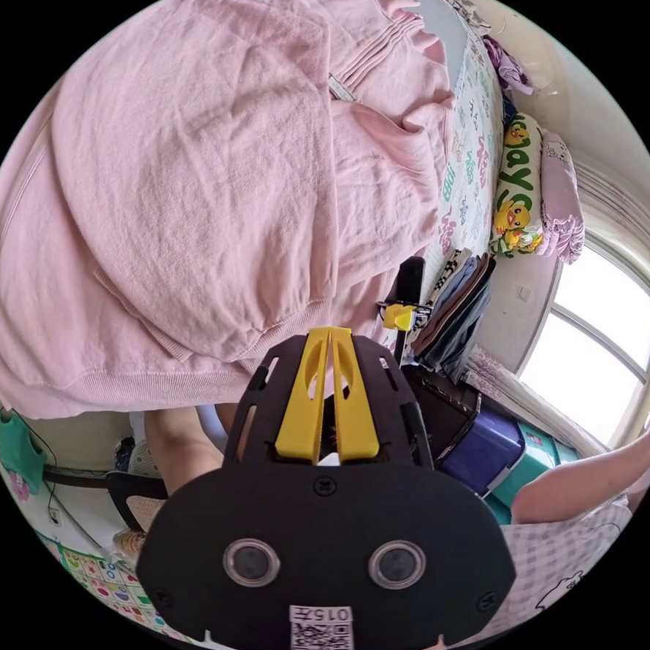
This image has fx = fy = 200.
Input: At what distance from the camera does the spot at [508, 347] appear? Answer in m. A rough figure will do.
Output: About 1.22 meters.
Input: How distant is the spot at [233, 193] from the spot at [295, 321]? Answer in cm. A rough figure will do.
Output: About 14 centimeters.
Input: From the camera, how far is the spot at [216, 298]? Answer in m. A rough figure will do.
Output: About 0.16 meters.
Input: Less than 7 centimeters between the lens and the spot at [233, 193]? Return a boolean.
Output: False
